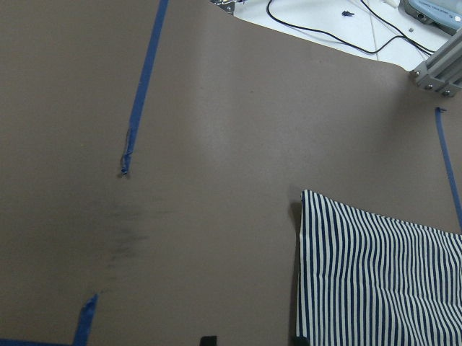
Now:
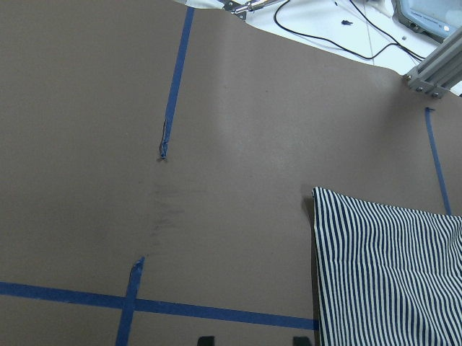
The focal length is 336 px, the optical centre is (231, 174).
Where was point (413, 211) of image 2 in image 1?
[421, 227]
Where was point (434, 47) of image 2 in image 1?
[445, 40]
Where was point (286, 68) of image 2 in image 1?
[275, 64]
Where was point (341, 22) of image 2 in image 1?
[342, 13]
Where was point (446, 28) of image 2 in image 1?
[457, 18]
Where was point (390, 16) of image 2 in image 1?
[396, 7]
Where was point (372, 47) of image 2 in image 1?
[375, 41]
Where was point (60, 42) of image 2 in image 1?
[9, 39]
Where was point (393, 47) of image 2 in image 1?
[398, 40]
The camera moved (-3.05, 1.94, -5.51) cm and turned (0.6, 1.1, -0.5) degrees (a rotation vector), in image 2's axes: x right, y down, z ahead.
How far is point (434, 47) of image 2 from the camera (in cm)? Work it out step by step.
Match in image 1: (445, 40)
Lens distortion: small
Without the rotation = (445, 40) rotated by (-0.6, -1.1, 0.5) degrees = (436, 47)
Parallax in x = 436 - 434 = 2 px, too small to triangulate
Depth by eye ~ 83.6 cm
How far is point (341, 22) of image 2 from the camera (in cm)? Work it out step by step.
Match in image 1: (342, 13)
Lens distortion: small
Without the rotation = (342, 13) rotated by (-0.6, -1.1, 0.5) degrees = (336, 19)
Parallax in x = 336 - 341 = -5 px, too small to triangulate
Depth by eye ~ 76.3 cm
